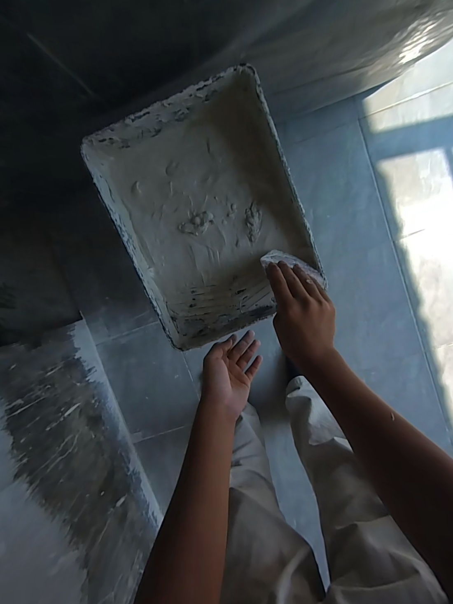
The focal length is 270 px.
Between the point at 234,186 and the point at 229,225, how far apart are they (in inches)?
2.54

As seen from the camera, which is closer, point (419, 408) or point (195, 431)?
point (195, 431)

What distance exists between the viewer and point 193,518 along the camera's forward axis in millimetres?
281

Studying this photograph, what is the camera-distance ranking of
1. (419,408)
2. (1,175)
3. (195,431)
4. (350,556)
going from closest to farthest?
(195,431) < (350,556) < (1,175) < (419,408)

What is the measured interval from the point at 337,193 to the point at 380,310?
1.337 ft

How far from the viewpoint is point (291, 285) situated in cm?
35.6

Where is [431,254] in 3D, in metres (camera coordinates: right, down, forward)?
(0.669, -0.155, 0.895)

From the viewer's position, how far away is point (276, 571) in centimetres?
44.1

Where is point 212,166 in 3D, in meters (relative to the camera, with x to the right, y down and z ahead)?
(-0.023, -0.223, 0.451)

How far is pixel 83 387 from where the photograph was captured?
0.871 meters

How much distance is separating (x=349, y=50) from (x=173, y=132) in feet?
1.137

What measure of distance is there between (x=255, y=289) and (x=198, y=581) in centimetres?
36.3

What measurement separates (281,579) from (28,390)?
0.660 meters

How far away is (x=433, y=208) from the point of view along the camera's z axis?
2.883 ft

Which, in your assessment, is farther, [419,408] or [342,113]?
[419,408]

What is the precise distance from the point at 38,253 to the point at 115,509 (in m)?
0.852

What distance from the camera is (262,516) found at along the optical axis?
521mm

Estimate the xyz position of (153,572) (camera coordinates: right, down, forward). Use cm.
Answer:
(-6.8, 25.2, 25.6)

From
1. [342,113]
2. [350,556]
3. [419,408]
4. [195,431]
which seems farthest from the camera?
[419,408]

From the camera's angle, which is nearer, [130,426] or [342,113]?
[342,113]

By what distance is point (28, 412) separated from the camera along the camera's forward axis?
2.178 ft

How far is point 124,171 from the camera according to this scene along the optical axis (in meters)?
0.460

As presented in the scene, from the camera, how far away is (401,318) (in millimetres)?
920
